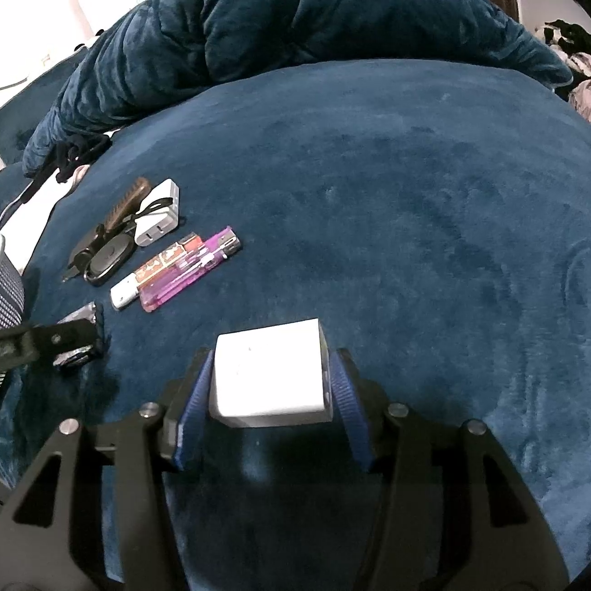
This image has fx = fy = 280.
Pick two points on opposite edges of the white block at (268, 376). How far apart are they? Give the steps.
Physical span ≈ 4.0 cm
Endpoints: (264, 327), (272, 426)
Span in pixels = √((272 − 264)² + (426 − 327)²) = 99 px
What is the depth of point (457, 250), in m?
0.127
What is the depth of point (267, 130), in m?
0.275
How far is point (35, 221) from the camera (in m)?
0.398
